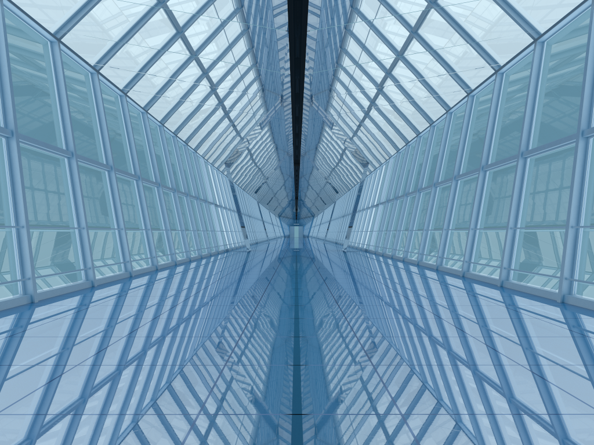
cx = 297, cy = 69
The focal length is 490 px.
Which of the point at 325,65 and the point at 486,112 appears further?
the point at 486,112

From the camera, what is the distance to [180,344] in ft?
13.1

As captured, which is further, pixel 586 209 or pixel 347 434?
pixel 586 209

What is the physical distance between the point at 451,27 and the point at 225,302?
17.3ft

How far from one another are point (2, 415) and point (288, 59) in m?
6.09

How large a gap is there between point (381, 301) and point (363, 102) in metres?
5.87

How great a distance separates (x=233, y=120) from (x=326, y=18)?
26.3ft

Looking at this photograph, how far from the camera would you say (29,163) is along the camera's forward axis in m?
32.9

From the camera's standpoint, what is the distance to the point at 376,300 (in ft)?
21.6

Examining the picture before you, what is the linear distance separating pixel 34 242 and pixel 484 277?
94.8ft

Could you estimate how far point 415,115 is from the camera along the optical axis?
14.9 metres

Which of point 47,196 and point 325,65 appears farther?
point 47,196

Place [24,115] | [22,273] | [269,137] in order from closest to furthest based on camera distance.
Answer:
[22,273], [269,137], [24,115]

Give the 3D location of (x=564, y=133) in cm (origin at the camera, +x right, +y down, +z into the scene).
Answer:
(1882, 451, 3461)

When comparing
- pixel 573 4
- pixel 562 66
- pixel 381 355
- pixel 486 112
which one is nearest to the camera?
pixel 381 355

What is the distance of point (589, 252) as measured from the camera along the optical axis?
102 ft

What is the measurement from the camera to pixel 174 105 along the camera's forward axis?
44.7 feet

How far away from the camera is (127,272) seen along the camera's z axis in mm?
10123

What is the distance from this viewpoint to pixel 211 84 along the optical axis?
10640 mm

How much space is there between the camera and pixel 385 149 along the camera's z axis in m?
21.2

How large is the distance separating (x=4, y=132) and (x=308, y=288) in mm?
5184

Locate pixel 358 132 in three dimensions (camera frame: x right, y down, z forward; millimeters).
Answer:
(1985, 2019, 15779)

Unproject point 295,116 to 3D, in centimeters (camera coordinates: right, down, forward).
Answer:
(-4, 121, 1256)
